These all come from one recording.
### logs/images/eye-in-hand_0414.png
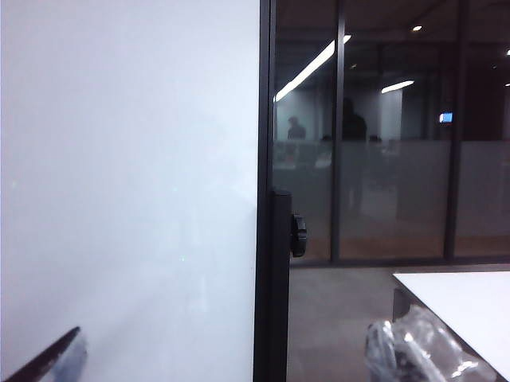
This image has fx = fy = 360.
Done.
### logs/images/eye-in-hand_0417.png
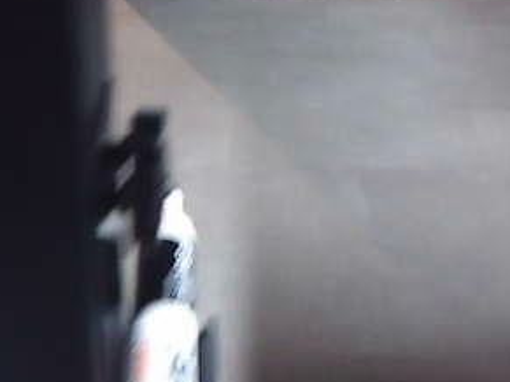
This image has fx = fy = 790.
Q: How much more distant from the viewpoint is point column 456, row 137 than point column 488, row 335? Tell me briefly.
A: 0.565 m behind.
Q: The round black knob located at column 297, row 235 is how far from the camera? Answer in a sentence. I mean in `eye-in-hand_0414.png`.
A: The depth is 0.415 m.
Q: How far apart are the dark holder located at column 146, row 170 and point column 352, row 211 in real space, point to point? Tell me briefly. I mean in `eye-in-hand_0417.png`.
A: approx 1.504 m
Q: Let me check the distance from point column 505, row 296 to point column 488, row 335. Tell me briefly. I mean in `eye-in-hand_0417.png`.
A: Around 0.114 m, point to point.
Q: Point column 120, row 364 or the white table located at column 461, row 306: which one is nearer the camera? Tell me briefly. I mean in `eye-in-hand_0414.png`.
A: point column 120, row 364
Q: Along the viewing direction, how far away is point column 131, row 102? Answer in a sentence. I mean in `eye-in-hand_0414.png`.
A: I'd estimate 0.377 m.
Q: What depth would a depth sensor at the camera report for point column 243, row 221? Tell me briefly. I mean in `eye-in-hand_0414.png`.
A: Estimated at 0.413 m.
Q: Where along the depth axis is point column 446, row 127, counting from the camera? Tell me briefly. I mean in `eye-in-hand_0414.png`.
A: Around 2.640 m.
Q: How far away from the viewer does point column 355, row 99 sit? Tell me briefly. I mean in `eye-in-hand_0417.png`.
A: 2.052 m from the camera.
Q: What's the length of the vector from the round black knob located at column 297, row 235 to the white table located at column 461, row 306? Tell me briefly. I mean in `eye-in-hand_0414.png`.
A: Roughly 0.824 m in a straight line.
